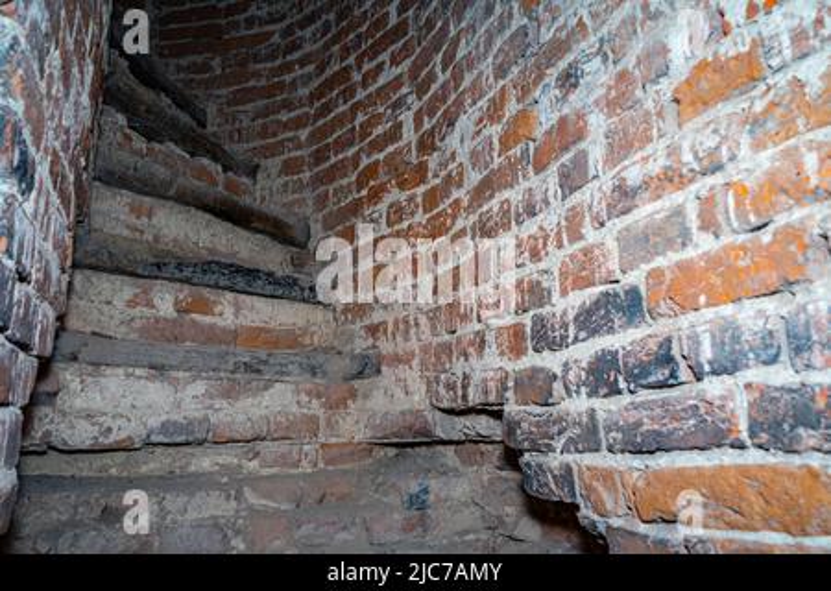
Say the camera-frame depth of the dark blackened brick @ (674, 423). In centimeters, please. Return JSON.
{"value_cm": 97}

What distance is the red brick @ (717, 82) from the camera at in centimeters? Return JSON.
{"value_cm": 96}

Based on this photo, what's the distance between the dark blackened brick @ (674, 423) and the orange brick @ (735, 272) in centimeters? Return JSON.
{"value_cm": 22}

